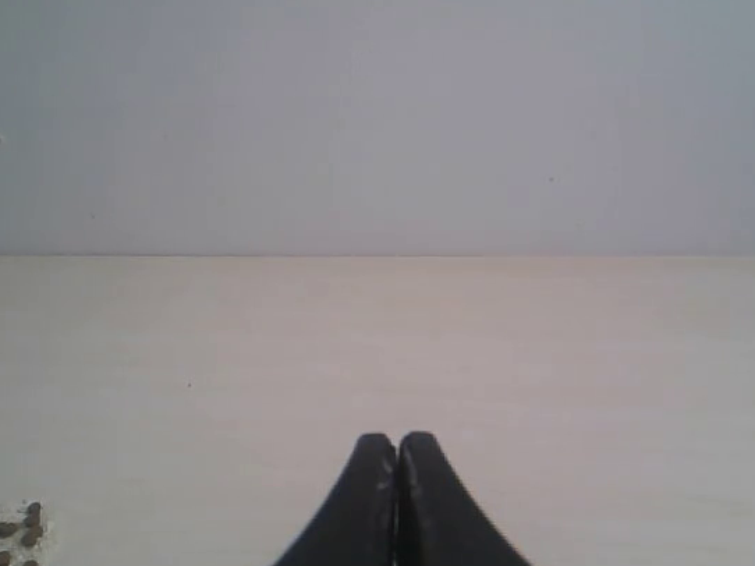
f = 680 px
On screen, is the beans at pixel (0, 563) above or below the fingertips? below
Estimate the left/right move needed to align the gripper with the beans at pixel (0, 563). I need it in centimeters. left: 20.1
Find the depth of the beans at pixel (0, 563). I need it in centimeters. 36.0
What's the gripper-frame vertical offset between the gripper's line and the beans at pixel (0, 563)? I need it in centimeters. down: 18.6
